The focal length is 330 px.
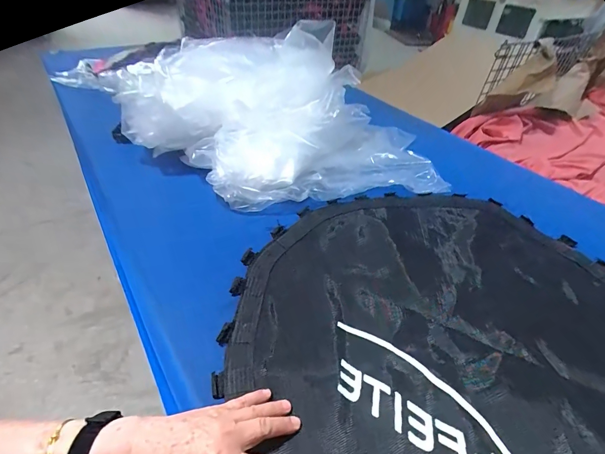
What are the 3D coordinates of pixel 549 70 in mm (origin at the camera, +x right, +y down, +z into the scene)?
(1009, -637, 1365)

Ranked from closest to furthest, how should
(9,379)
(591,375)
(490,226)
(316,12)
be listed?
(591,375) < (490,226) < (316,12) < (9,379)

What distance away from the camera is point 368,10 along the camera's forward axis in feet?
7.59

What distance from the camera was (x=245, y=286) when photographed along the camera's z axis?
0.56m

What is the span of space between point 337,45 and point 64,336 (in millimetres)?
2384

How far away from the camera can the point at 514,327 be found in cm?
53.2

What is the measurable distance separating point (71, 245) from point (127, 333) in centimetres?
56.2

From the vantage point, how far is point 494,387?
0.46m

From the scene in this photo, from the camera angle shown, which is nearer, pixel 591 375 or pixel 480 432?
pixel 480 432

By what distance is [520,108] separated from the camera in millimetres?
1584

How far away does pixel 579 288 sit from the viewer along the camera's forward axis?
0.61 m

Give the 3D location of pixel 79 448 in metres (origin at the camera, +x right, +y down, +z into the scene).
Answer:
(-0.213, 0.212, 0.320)

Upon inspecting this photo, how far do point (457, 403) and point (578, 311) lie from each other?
31.9cm

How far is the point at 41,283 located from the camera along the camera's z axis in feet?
4.61

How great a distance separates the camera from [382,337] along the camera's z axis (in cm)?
50.8

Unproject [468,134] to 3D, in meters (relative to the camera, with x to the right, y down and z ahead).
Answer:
(0.765, -0.426, 1.537)

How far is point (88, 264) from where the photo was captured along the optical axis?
1499 millimetres

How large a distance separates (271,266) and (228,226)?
213 mm

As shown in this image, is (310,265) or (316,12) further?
(316,12)

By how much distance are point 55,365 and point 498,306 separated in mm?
1404

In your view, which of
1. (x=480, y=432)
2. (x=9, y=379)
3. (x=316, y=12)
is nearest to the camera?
(x=480, y=432)

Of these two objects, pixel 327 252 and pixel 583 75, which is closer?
pixel 327 252

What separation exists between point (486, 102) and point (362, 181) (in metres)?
1.08
